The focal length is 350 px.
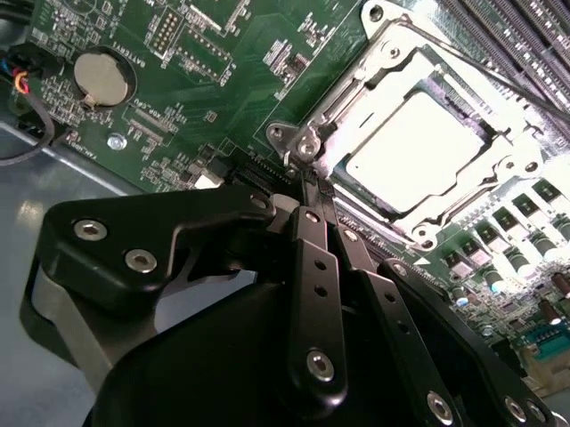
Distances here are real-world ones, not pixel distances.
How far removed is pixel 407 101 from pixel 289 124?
1.80 inches

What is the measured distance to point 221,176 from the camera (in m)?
0.140

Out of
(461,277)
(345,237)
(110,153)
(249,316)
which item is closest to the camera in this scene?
(249,316)

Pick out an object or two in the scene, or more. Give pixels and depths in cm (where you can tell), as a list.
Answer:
- thin wire locking lever (487,69)
- cpu cover (403,74): 12.4 cm
- green motherboard (205,62): 13.2 cm
- coin battery (102,76): 13.0 cm

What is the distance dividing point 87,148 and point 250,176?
0.242 feet

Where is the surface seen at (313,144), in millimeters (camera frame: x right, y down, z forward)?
(12, -27, 142)

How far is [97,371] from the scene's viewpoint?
65 mm

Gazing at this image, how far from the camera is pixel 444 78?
5.05 inches

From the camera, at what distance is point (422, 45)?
0.122 m

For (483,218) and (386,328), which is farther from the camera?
(483,218)

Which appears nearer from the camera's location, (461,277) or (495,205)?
(495,205)

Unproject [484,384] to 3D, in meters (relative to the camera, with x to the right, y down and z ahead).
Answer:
(0.048, 0.041, 0.083)

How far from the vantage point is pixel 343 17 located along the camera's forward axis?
0.399 feet

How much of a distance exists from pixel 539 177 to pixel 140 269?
0.166 metres

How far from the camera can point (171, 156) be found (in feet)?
0.510

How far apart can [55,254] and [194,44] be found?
0.093m

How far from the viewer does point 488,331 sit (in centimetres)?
21.2

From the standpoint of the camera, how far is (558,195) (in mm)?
151
